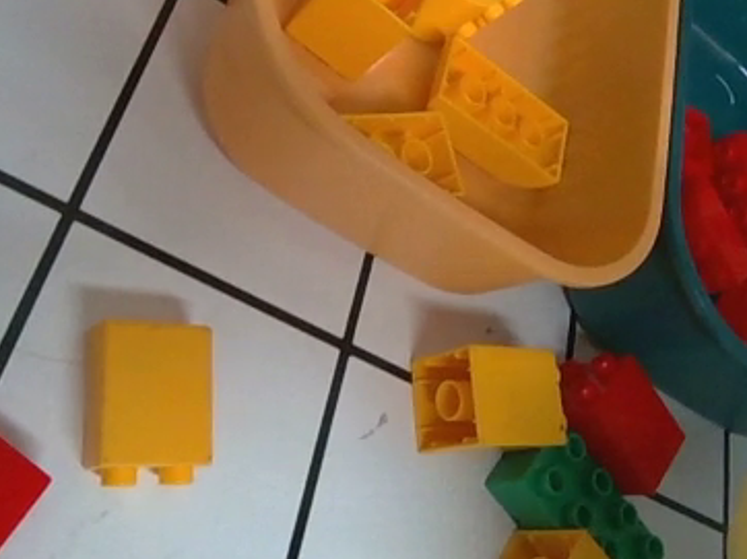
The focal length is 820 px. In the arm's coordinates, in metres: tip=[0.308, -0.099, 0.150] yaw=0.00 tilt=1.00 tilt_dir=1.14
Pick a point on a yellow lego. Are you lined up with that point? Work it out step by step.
Yellow lego: at (149, 368)
Spot straight below the gripper: (18, 536)
Gap right in the image ~ 0.025 m
Gap up in the image ~ 0.043 m
Image right, in the arm's axes = (cos(yaw), sin(yaw)) = (cos(0.00), sin(0.00)) = (1.000, 0.000)
Image up, in the arm's axes = (-sin(yaw), cos(yaw)) = (0.000, 1.000)
Move = gap right * image right + gap up * image up = 0.025 * (1.000, 0.000) + 0.043 * (0.000, 1.000) = (0.025, 0.043) m
Goal = tip + move = (0.308, -0.099) + (0.025, 0.043) = (0.333, -0.056) m
Length of the move = sqrt(0.025**2 + 0.043**2) = 0.050 m
Lined up (within 0.02 m)? 0.050 >= 0.02, so no
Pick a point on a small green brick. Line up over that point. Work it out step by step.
Small green brick: at (549, 487)
Spot straight below the gripper: (18, 536)
Gap right in the image ~ 0.163 m
Gap up in the image ~ 0.017 m
Image right, in the arm's axes = (cos(yaw), sin(yaw)) = (cos(0.00), sin(0.00)) = (1.000, 0.000)
Image up, in the arm's axes = (-sin(yaw), cos(yaw)) = (0.000, 1.000)
Move = gap right * image right + gap up * image up = 0.163 * (1.000, 0.000) + 0.017 * (0.000, 1.000) = (0.163, 0.017) m
Goal = tip + move = (0.308, -0.099) + (0.163, 0.017) = (0.471, -0.082) m
Length of the move = sqrt(0.163**2 + 0.017**2) = 0.164 m
Already lined up (within 0.02 m)? 0.164 >= 0.02, so no
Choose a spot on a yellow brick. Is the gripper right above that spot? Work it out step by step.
Yellow brick: at (479, 395)
Spot straight below the gripper: (18, 536)
Gap right in the image ~ 0.127 m
Gap up in the image ~ 0.043 m
Image right, in the arm's axes = (cos(yaw), sin(yaw)) = (cos(0.00), sin(0.00)) = (1.000, 0.000)
Image up, in the arm's axes = (-sin(yaw), cos(yaw)) = (0.000, 1.000)
Move = gap right * image right + gap up * image up = 0.127 * (1.000, 0.000) + 0.043 * (0.000, 1.000) = (0.127, 0.043) m
Goal = tip + move = (0.308, -0.099) + (0.127, 0.043) = (0.435, -0.056) m
Length of the move = sqrt(0.127**2 + 0.043**2) = 0.134 m
Lined up (within 0.02 m)? 0.134 >= 0.02, so no
